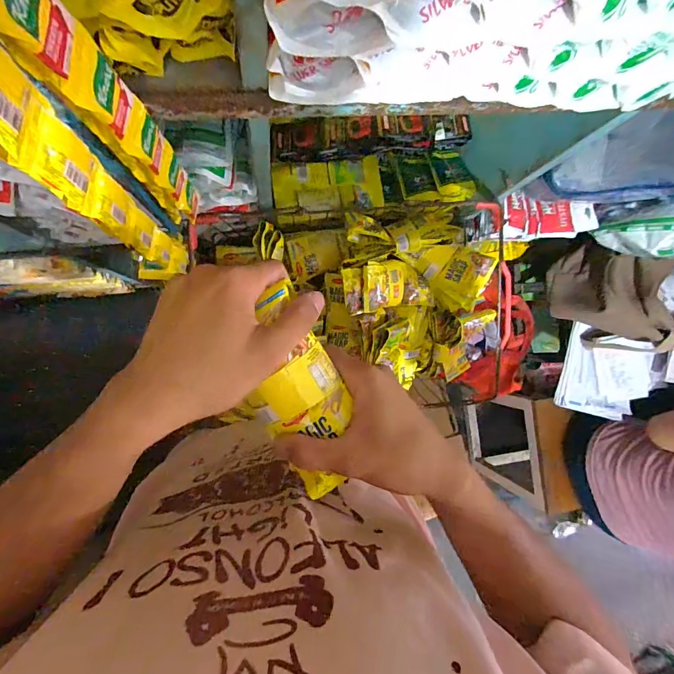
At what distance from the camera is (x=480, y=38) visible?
24.4cm

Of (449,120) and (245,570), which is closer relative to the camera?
(245,570)

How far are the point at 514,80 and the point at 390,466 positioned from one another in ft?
0.979

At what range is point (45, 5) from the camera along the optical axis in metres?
0.167

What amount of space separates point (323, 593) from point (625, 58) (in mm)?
394

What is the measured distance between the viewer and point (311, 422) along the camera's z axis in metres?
0.285

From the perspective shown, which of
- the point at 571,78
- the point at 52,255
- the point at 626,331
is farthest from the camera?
the point at 626,331

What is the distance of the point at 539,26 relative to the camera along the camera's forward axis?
0.239m

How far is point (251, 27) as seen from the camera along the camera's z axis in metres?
0.223

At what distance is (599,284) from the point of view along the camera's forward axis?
770mm

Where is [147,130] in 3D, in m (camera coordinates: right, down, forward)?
(-0.137, -0.149, 0.282)

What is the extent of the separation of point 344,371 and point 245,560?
0.143m

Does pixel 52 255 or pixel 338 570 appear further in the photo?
pixel 52 255

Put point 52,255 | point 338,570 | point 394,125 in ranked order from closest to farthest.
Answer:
1. point 338,570
2. point 394,125
3. point 52,255

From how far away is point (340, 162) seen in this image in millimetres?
616

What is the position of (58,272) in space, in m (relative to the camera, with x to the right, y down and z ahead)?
(-0.513, -0.119, 0.718)

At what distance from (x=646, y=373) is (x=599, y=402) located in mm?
116

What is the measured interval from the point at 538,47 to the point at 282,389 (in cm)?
28.3

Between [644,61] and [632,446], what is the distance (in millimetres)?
858

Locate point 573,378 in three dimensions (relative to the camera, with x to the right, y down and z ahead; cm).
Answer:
(51.2, 9.0, 84.3)

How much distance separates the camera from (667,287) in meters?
0.801

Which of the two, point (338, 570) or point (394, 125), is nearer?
point (338, 570)

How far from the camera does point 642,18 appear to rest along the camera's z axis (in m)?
0.240
